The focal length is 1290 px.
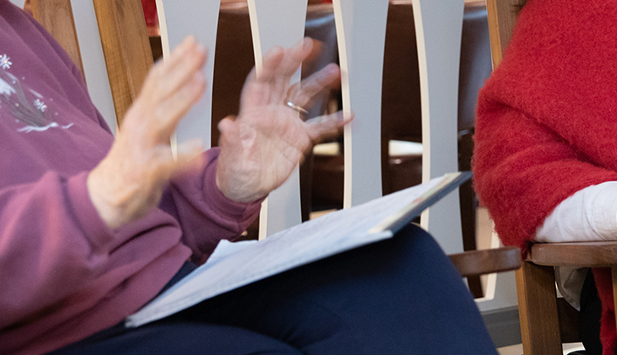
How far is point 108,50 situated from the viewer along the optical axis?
1.70 meters

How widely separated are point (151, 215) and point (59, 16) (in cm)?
43

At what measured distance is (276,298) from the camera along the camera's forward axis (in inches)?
50.4

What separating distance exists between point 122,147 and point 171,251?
14.0 inches

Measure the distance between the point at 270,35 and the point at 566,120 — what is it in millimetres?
509

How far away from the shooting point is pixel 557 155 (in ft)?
5.30

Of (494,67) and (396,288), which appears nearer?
(396,288)

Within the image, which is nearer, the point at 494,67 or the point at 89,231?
the point at 89,231

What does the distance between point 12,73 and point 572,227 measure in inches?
26.6

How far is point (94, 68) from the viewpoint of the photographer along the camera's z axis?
5.87 feet

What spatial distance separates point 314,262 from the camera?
4.18ft

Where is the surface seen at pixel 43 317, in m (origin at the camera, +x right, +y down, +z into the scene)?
(-0.24, 0.13, 1.21)

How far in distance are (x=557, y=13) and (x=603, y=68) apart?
4.6 inches

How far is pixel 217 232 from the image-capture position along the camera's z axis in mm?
1460

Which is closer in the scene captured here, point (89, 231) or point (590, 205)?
point (89, 231)

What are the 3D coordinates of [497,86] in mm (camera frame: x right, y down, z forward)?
(248, -119, 1668)

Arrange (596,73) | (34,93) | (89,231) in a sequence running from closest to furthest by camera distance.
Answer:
1. (89,231)
2. (34,93)
3. (596,73)

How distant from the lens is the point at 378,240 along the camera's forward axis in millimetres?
1199

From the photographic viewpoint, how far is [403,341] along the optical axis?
3.85 ft

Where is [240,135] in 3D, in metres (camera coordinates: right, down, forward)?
(-0.07, -0.05, 1.40)

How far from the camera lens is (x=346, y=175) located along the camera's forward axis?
6.46 feet

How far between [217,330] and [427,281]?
20 centimetres

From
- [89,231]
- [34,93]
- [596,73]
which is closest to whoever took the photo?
[89,231]
